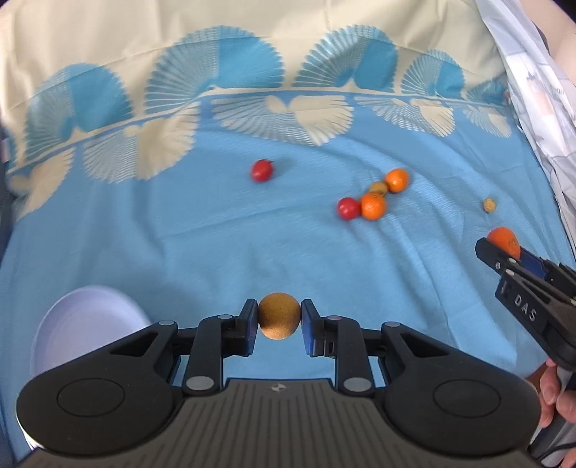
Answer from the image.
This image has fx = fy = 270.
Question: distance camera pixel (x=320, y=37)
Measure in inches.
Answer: The depth is 15.1 inches.

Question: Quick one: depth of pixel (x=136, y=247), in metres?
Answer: It's roughly 0.311 metres from the lens.

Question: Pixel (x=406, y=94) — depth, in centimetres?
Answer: Somewhere near 52.7 centimetres.

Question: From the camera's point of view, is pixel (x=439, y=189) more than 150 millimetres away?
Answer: Yep

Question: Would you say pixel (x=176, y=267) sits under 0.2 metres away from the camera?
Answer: Nope

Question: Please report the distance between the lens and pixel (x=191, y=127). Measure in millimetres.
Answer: 408 millimetres, roughly.

